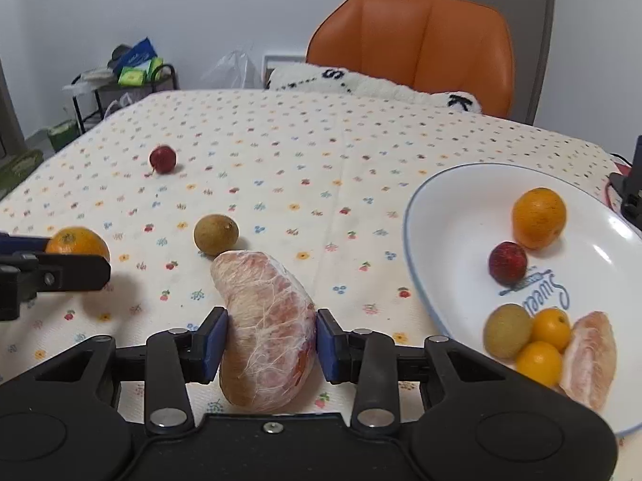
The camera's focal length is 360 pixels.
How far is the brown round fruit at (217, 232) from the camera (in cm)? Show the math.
Actual size ≈ 2.8 cm
Edge pixels: (195, 242), (237, 225)
Size in pixels = √((237 − 195)² + (242 − 225)²) = 45 px
Depth = focal length × actual size ÷ size in pixels = 360 × 2.8 ÷ 45 = 22.4 cm
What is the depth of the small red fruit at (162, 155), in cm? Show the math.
Actual size ≈ 2.7 cm
Edge pixels: (162, 144), (162, 174)
Size in pixels = 174 − 144 = 30 px
Depth = focal length × actual size ÷ size in pixels = 360 × 2.7 ÷ 30 = 32.4 cm
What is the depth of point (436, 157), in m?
0.31
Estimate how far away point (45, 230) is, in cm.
25.1
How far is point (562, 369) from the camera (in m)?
0.12
